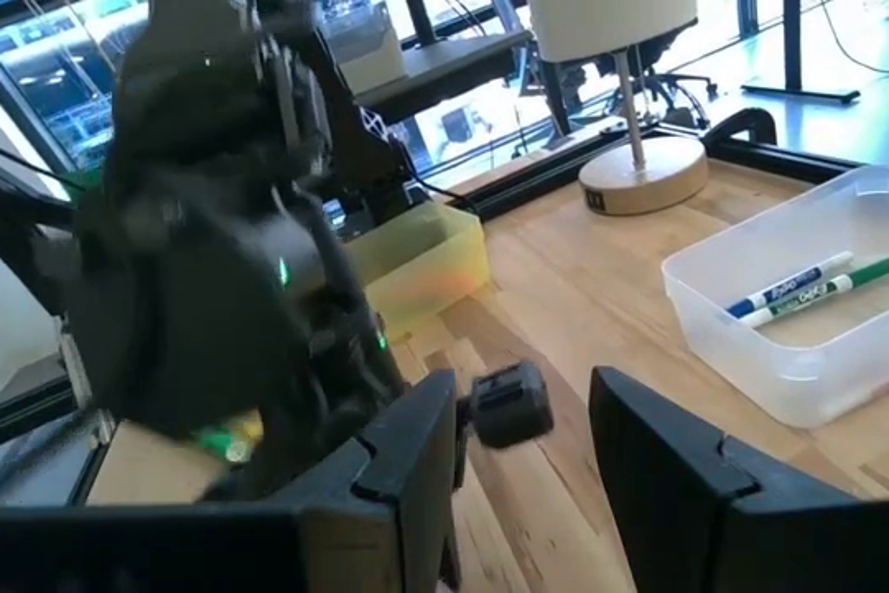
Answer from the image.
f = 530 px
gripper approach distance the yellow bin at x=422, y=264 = 38 cm
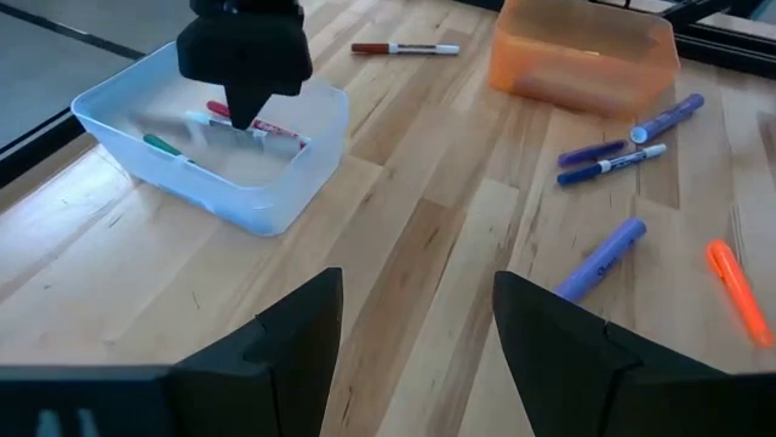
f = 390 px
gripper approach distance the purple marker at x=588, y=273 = 16 cm
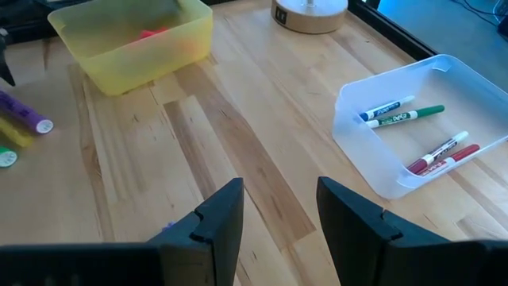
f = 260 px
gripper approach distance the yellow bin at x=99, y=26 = 32 cm
